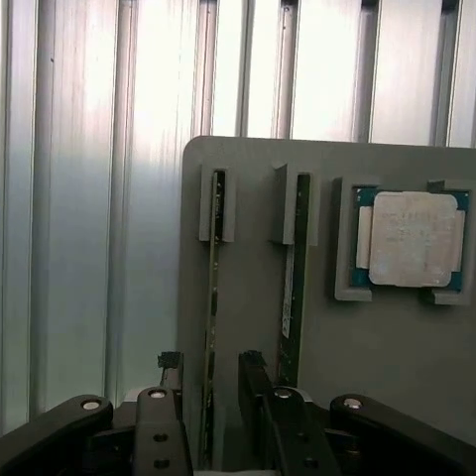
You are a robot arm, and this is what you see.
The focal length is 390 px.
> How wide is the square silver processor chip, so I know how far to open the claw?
around 43 millimetres
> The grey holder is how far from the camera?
around 192 millimetres
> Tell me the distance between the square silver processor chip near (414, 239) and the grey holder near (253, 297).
around 78 millimetres
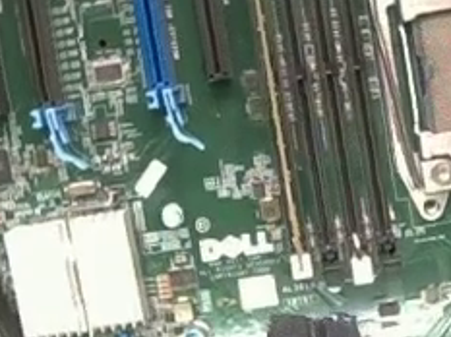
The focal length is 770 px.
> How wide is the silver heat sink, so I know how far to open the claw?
around 45 millimetres
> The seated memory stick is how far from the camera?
around 269 millimetres
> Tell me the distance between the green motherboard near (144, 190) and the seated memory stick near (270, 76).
around 62 millimetres
